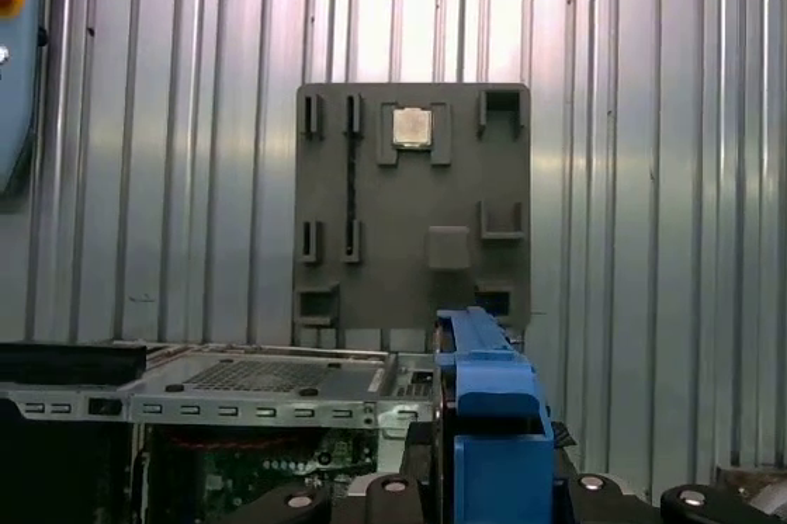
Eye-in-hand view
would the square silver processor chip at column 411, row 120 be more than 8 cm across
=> no
